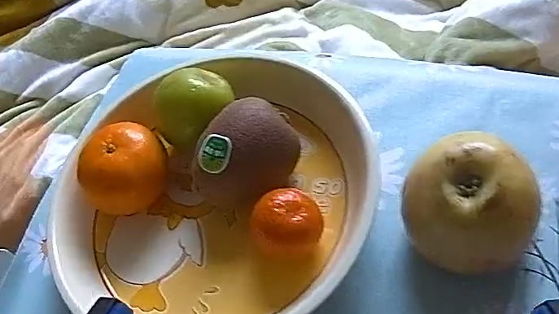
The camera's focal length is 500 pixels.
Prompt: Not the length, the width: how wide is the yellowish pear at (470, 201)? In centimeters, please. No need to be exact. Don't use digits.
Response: Seven centimetres

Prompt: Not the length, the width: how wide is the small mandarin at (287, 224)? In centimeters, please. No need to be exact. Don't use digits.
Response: Four centimetres

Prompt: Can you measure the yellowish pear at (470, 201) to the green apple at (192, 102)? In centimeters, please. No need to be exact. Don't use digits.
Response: Seventeen centimetres

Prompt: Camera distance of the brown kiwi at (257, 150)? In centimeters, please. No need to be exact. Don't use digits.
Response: Twenty-six centimetres

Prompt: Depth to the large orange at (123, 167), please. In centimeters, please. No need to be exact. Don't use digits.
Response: Twenty-seven centimetres

